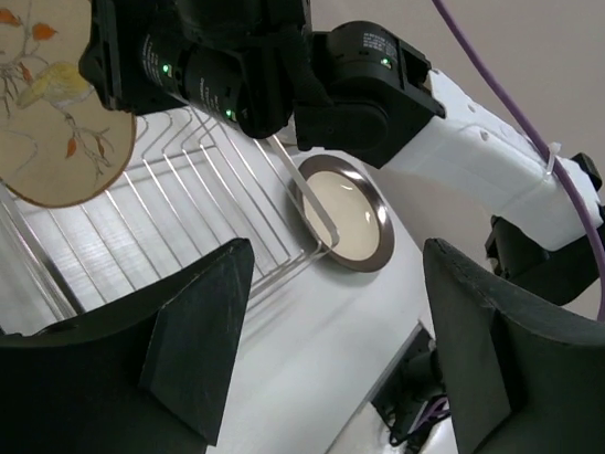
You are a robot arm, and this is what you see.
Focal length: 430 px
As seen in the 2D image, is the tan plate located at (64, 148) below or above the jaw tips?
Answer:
above
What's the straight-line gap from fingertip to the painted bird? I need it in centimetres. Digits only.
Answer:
36
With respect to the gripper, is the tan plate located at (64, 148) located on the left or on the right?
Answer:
left
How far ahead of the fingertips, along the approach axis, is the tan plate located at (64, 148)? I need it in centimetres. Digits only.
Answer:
20
